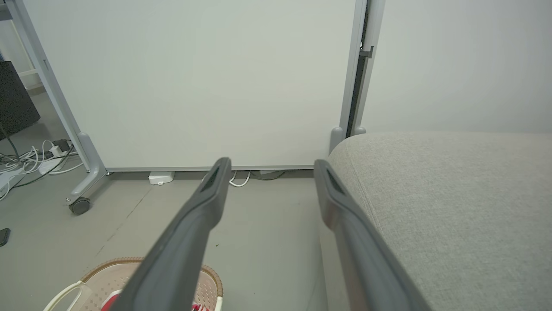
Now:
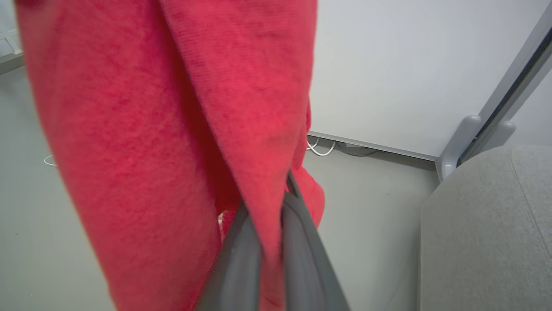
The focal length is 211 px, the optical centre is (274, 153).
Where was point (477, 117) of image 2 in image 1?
[339, 128]
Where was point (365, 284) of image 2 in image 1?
[290, 284]
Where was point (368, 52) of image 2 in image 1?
[250, 94]
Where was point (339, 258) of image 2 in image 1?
[265, 269]
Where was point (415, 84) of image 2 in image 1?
[290, 112]
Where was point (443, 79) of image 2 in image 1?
[307, 106]
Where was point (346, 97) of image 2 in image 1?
[245, 131]
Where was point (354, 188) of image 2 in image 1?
[270, 206]
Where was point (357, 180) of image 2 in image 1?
[272, 199]
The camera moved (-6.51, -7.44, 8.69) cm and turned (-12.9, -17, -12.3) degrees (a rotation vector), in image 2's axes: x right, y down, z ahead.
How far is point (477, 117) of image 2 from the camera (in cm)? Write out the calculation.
Match in image 1: (339, 128)
Lens distortion: too large to triangulate
Estimated depth ≈ 52.3 cm
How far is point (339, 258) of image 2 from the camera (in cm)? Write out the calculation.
Match in image 1: (265, 269)
Lens distortion: small
With the camera's turn undone = (265, 269) rotated by (12.9, 17, 12.3) degrees = (308, 217)
Parallax in y = 217 − 258 = -41 px
Pixels from centre = 217 − 153 = 64 px
Depth = (focal length × move down − pixels from centre × move ahead) / parallax = (211 × (-7.44) − 64 × 8.69) / (-41) = (-1569.84 − 556.16) / (-41) = -2126 / (-41) = 51.9 cm
